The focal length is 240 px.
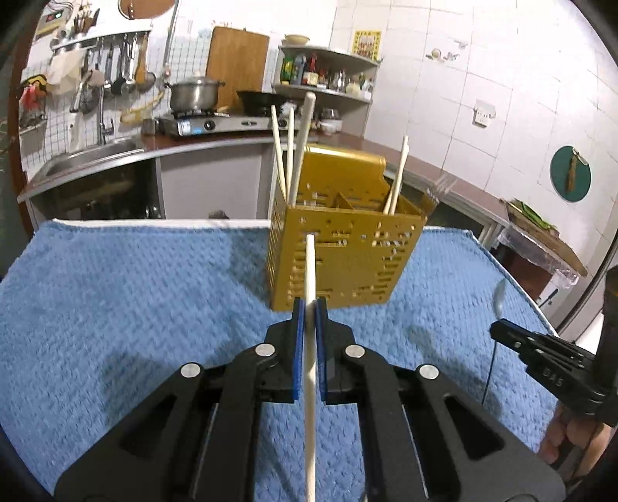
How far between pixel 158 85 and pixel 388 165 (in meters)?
1.336

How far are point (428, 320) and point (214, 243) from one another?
1.050ft

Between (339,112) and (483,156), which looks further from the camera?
(339,112)

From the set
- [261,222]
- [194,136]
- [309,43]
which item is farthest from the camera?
[309,43]

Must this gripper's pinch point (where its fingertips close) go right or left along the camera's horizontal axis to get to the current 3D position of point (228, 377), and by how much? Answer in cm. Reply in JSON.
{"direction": "left", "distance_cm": 2.5}

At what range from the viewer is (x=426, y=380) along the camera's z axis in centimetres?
6.1

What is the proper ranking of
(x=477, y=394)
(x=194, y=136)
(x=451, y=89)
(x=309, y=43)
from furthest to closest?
1. (x=309, y=43)
2. (x=451, y=89)
3. (x=194, y=136)
4. (x=477, y=394)

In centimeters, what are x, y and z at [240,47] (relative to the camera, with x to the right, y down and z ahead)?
(-43.9, -128.1, 109.5)

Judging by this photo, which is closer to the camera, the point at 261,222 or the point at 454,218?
the point at 261,222

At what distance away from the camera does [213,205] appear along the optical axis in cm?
110.2

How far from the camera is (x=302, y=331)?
0.314 feet

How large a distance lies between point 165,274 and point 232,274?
0.089m

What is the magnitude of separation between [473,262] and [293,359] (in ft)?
1.713

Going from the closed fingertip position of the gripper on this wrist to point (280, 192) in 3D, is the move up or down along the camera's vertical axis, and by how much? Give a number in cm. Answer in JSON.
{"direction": "up", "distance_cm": 8.5}

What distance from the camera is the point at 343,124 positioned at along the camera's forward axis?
5.780 feet

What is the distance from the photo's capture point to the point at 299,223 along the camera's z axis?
0.655ft

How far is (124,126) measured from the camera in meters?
0.889

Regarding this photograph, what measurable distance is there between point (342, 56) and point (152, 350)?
1872 millimetres

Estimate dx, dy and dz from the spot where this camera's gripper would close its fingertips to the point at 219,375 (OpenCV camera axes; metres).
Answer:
(-0.030, 0.010, -0.061)

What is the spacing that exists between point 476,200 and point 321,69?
1.394 meters

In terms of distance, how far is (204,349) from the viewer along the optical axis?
0.199 m

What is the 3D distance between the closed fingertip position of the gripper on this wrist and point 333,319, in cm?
14.6

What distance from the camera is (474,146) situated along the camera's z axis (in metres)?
1.161

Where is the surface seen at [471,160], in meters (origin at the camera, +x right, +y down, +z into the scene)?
(1.049, -0.552, 1.213)

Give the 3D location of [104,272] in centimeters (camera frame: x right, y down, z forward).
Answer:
(-27.7, 3.5, 23.3)

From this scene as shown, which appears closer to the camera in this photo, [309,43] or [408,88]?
[408,88]

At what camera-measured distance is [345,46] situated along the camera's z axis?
145.7cm
